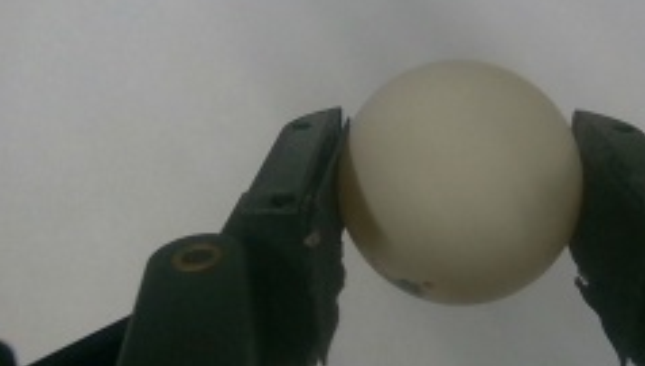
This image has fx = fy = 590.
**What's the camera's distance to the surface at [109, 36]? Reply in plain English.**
In this image, the depth of the surface at [109, 36] is roughly 24.3 cm.

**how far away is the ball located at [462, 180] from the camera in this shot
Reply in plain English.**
The ball located at [462, 180] appears at a camera distance of 8.5 cm.

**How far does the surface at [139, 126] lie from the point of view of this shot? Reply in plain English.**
The range from the camera to the surface at [139, 126] is 23.8 cm.

